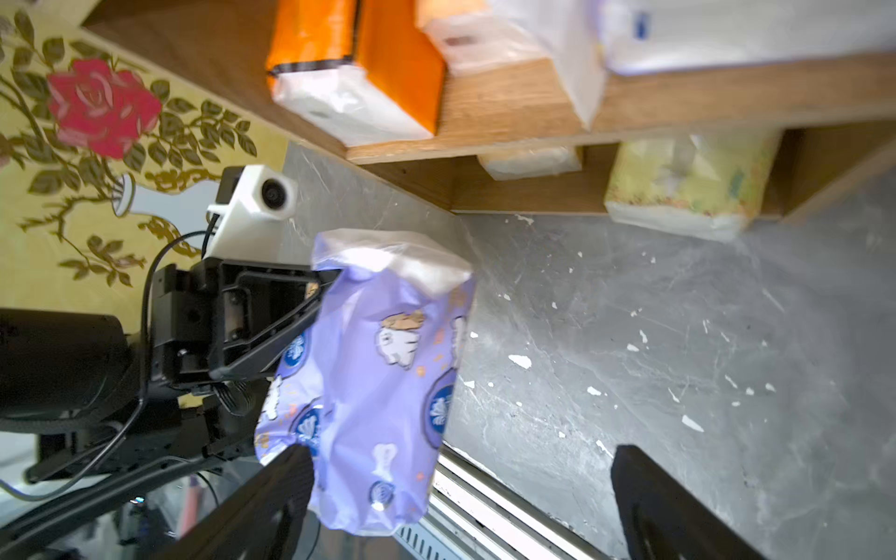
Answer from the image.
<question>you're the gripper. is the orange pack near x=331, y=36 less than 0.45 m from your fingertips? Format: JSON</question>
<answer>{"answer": true}</answer>
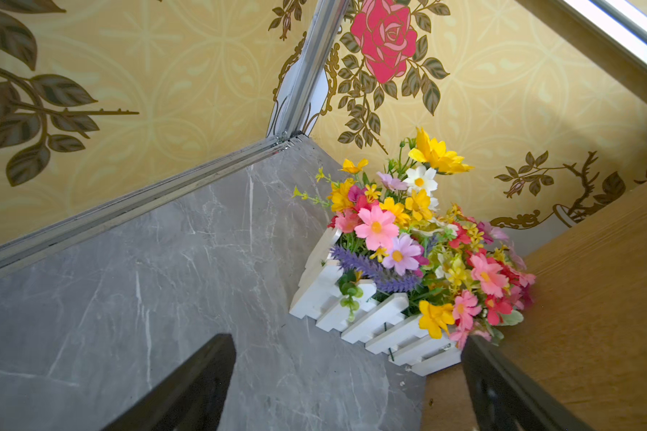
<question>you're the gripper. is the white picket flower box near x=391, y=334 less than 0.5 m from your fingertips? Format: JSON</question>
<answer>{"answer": true}</answer>
